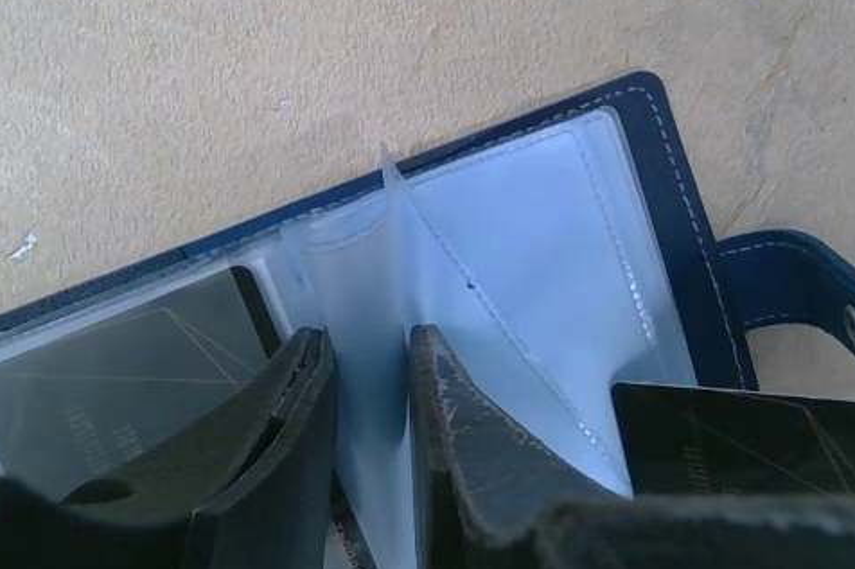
What is the separation between the fingertips and the card holder located at 525,237?
=> 1.4 inches, roughly.
Where's the dark VIP card located at 715,440 relative to the claw, left or right?
=> Right!
